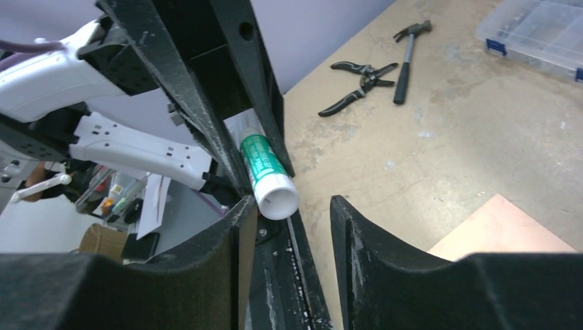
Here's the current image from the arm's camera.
Before the grasp: does the glue stick fit within a 0.007 m grip aperture? Write 1 for yes and 0 for no.

0

nearer the camera? the hammer or the glue stick

The glue stick

The glue stick at [273, 188] is how far from the hammer at [412, 31]? I need it in m.

0.529 m

